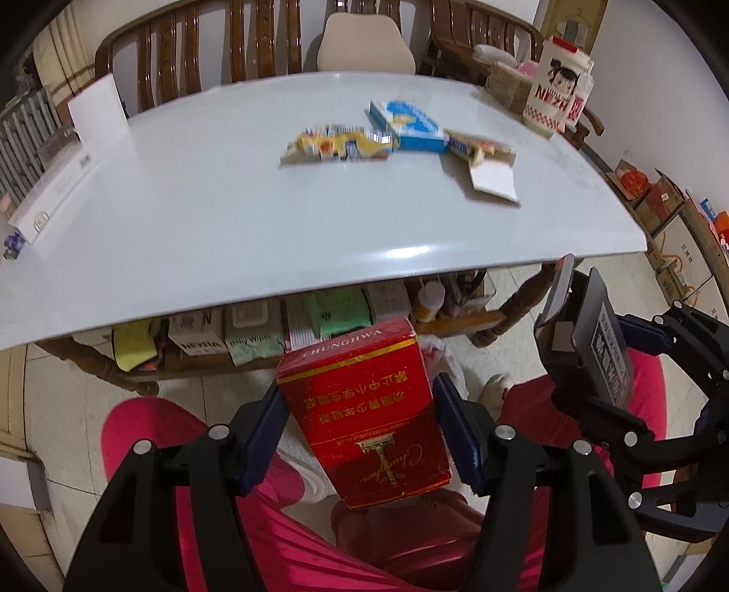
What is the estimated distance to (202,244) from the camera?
0.599ft

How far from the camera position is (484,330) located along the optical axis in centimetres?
67.1

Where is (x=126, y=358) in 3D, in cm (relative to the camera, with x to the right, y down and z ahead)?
(-44.2, 9.8, 38.1)

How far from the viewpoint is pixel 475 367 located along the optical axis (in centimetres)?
70.5

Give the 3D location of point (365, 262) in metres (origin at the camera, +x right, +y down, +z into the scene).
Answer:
(0.002, -0.029, 0.187)

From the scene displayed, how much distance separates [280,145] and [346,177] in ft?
0.30

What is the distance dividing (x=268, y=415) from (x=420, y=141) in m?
0.27

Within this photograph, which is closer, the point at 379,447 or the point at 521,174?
the point at 379,447

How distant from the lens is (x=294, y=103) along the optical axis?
307mm

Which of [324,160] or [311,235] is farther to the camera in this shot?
[324,160]

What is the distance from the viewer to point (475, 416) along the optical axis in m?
0.08

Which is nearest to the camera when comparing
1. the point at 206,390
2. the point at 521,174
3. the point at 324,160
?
the point at 324,160

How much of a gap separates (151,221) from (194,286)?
0.10 metres

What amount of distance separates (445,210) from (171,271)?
222 millimetres

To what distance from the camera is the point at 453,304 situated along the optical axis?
0.54 meters

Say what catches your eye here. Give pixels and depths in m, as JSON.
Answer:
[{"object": "shelf", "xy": [254, 366], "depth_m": 0.490}, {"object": "red cigarette pack", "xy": [365, 410], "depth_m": 0.101}, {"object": "opened small carton", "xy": [488, 164], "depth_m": 0.221}, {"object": "worktop", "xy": [191, 219], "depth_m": 0.193}, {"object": "blue box", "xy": [410, 125], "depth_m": 0.245}, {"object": "yellow snack wrapper", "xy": [336, 146], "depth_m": 0.220}]

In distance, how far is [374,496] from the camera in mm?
113

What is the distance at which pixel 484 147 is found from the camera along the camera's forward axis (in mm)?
206
